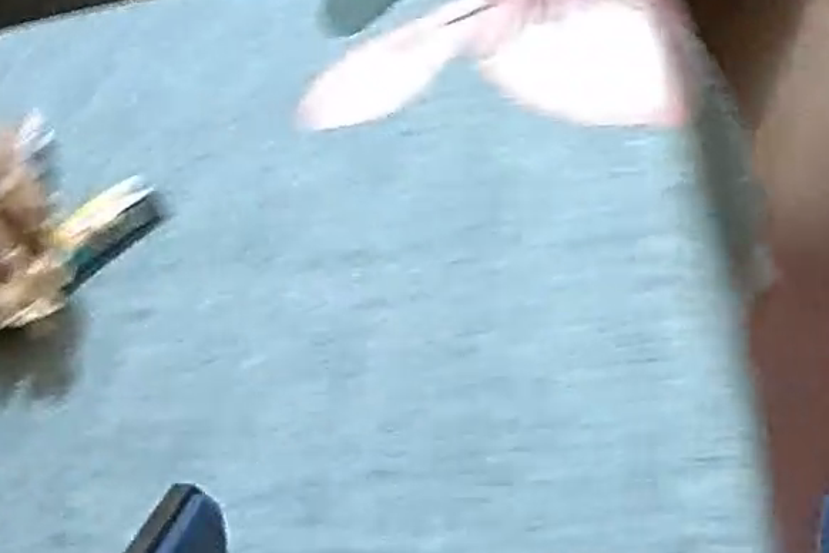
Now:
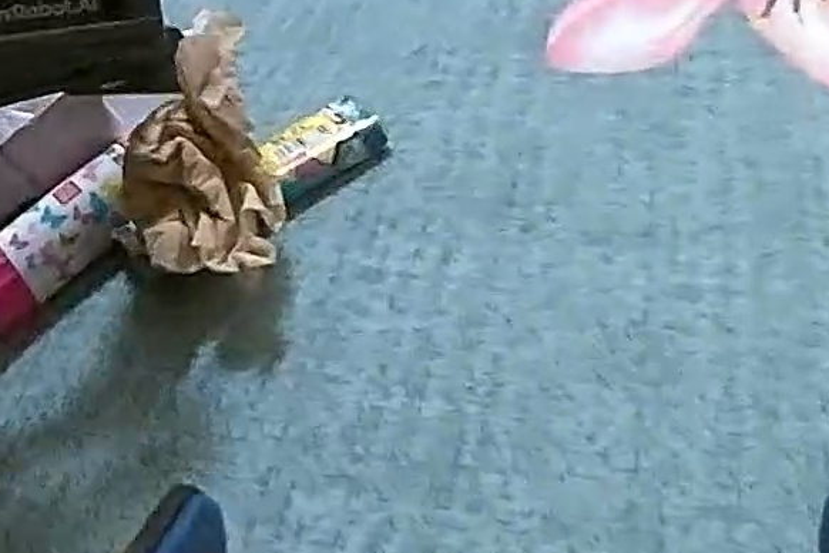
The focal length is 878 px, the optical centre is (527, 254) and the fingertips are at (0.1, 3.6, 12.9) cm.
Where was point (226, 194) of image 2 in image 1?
[22, 263]
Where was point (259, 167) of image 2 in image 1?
[53, 238]
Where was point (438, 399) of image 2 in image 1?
[179, 406]
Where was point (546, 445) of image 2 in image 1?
[251, 434]
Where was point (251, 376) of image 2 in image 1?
[49, 403]
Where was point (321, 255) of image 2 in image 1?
[108, 303]
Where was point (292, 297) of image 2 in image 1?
[83, 338]
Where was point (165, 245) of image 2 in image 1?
out of view
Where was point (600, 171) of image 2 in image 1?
[329, 209]
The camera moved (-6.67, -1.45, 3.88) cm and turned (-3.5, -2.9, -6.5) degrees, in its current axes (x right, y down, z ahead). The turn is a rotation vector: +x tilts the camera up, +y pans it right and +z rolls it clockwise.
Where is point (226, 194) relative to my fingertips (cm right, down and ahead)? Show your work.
In image 1: (22, 263)
Lens distortion: too large to triangulate
Estimated depth ≈ 20.4 cm
Right of the camera ≈ -7.3 cm
Down from the camera ≈ -1.5 cm
Offset = (right, down, depth) - fingertips = (-7.3, -1.5, 20.4) - (0.1, 3.6, 12.9) = (-7.4, -5.1, 7.5) cm
Between the fingers? no
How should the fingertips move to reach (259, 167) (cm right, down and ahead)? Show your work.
In image 1: (53, 238)
Lens distortion: too large to triangulate
Estimated depth ≈ 21.3 cm
Right of the camera ≈ -6.7 cm
Down from the camera ≈ -2.2 cm
Offset = (right, down, depth) - fingertips = (-6.7, -2.2, 21.3) - (0.1, 3.6, 12.9) = (-6.8, -5.8, 8.4) cm
Between the fingers? no
